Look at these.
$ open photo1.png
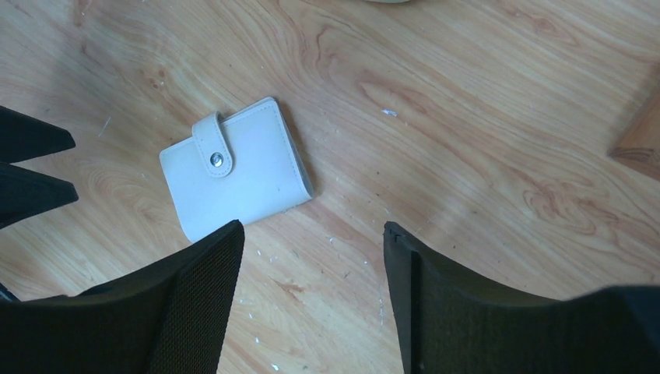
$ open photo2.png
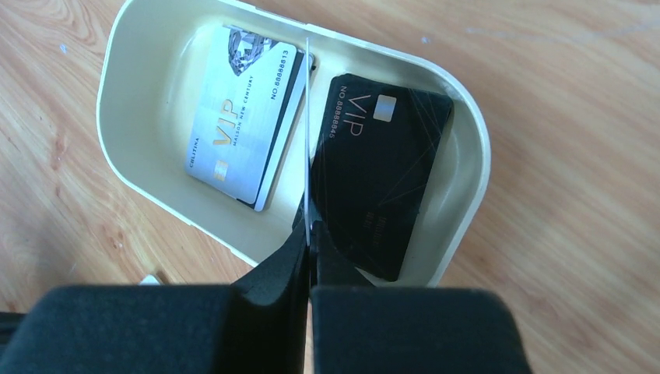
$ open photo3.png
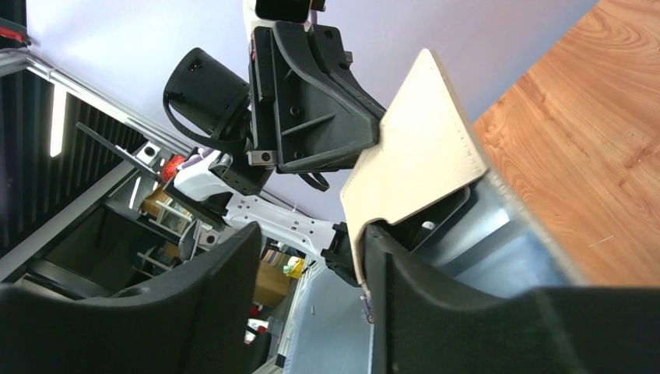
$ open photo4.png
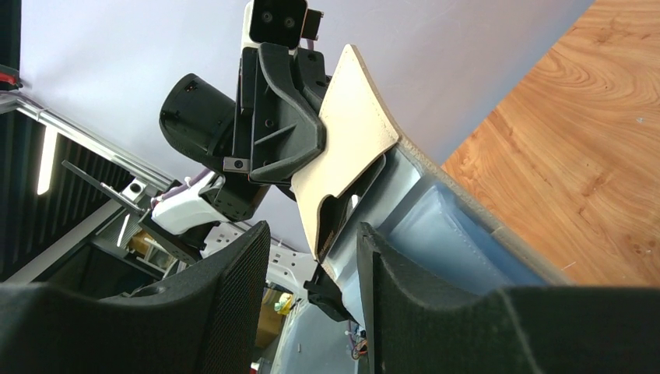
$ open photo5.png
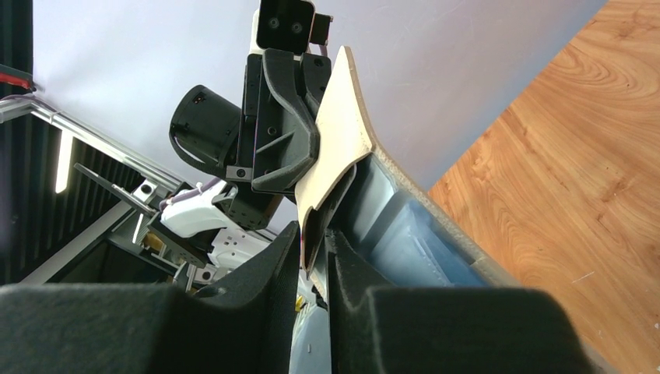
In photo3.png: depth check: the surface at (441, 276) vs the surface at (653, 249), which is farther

The surface at (653, 249).

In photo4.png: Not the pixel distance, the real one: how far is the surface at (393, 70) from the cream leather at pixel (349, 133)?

0.573m.

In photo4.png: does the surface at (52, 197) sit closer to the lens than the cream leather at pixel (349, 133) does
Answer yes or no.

No.

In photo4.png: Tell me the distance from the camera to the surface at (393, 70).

0.666m.

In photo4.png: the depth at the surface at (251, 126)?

0.253m.

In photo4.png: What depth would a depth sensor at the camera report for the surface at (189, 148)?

0.312m.

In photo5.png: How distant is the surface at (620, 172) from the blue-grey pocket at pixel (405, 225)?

0.367m.

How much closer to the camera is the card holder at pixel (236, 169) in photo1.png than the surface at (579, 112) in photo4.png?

0.197m.

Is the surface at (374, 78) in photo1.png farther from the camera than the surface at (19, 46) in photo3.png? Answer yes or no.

No.

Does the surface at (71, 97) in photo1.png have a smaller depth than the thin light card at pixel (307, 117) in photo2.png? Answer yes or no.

No.

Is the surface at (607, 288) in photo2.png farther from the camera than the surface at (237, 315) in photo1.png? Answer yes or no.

No.

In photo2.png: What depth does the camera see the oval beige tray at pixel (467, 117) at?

0.139m.

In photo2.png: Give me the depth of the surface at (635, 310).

0.130m.

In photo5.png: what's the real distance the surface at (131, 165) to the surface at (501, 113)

0.884m.

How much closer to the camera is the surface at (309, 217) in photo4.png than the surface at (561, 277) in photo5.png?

0.159m.

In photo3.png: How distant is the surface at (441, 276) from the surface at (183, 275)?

0.066m.

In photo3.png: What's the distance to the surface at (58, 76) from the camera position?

0.815m.

